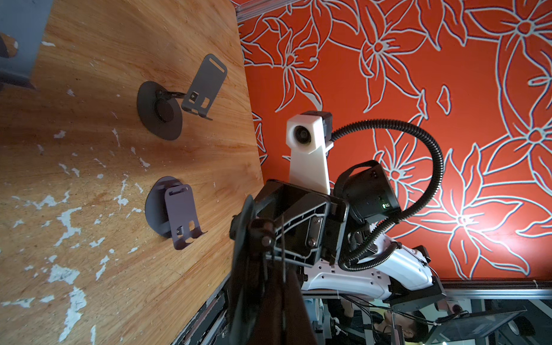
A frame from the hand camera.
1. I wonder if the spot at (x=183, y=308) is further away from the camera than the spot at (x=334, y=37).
No
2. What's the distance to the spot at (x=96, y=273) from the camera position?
197 mm
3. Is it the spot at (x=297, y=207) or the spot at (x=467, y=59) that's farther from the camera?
The spot at (x=467, y=59)
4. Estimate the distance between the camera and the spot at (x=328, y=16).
645 mm
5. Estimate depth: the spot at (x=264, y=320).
67 mm
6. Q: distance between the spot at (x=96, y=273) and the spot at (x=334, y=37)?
777 mm
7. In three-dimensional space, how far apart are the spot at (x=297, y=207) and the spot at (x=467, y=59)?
748 mm
